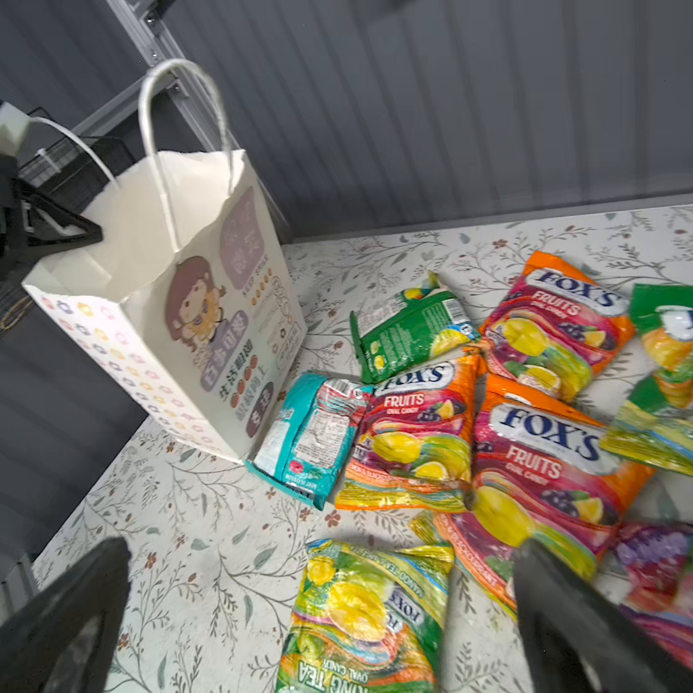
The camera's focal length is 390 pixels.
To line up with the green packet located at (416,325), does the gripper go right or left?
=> Right.
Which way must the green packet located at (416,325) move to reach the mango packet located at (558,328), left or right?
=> Right.
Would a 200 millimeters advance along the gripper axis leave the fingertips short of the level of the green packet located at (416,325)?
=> Yes.
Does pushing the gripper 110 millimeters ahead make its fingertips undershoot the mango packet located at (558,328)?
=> Yes.
